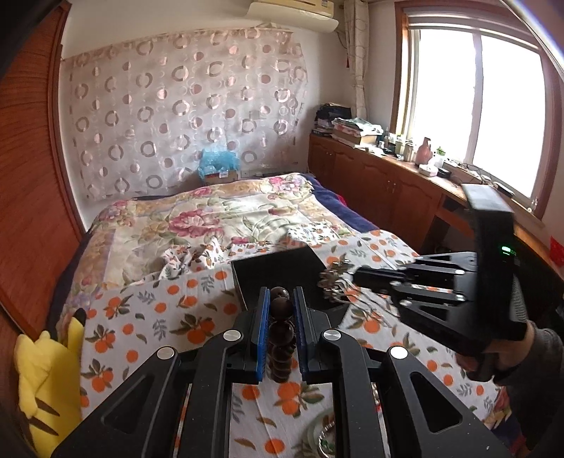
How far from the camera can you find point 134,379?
0.045 metres

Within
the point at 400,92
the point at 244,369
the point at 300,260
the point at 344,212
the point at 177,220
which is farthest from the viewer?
the point at 400,92

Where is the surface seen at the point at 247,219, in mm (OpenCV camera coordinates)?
(-166, -99, 1061)

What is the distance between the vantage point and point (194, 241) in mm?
889

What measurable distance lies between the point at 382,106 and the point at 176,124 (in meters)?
1.891

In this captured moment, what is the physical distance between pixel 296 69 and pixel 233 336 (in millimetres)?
2300

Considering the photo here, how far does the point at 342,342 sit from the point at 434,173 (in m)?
1.549

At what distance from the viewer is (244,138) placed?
1884 mm

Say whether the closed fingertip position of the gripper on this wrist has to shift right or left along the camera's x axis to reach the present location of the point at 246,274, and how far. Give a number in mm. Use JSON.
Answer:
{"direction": "left", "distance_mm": 52}

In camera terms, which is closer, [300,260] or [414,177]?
[300,260]

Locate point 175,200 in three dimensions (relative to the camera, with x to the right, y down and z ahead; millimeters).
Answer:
(-648, -242, 1203)

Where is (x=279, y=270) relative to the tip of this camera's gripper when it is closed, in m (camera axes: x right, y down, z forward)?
(-0.004, 0.011, 0.194)

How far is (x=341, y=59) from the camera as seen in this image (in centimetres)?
167.6

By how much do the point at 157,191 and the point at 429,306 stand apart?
7.040 feet

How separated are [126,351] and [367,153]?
70.32 inches

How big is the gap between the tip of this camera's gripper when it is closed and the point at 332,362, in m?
0.069

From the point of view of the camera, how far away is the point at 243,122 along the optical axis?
1.788 metres

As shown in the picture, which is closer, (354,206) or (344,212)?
(344,212)

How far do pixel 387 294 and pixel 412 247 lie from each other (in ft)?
4.704

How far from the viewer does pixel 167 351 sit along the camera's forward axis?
0.060m

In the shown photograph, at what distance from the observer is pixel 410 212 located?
1295mm

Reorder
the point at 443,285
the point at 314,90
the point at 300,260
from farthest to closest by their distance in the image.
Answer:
1. the point at 314,90
2. the point at 300,260
3. the point at 443,285

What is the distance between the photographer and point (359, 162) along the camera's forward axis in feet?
5.329

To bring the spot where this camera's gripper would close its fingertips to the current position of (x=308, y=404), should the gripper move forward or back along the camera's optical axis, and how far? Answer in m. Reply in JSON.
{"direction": "forward", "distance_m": 0.067}

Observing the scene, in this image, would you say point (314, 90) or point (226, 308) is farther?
point (314, 90)

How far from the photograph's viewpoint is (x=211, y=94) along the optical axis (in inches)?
59.72

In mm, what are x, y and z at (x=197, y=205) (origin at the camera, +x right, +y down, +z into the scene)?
(-480, -196, 1172)
